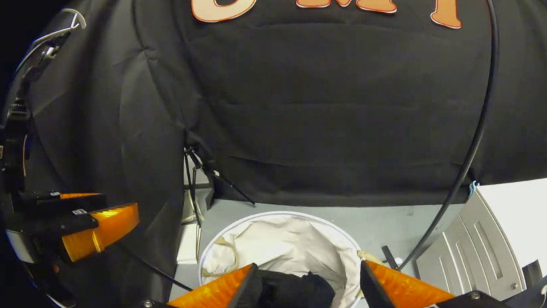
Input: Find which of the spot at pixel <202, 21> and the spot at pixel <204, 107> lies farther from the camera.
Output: the spot at pixel <204, 107>
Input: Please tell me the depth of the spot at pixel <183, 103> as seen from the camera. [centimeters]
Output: about 87.3 centimeters
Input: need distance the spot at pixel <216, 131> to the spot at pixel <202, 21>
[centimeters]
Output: about 55.1 centimeters
